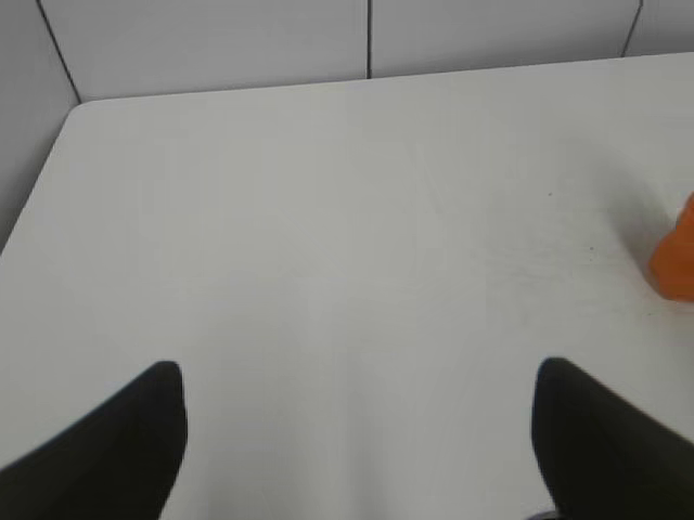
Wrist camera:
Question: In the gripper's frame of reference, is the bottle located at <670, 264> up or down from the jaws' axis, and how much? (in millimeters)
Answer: down: 87

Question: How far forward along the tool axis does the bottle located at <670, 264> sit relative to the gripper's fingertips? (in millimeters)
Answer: 285

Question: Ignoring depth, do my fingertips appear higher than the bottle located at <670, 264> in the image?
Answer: no

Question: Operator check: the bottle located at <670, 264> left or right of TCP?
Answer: right

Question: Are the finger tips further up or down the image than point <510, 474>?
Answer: up

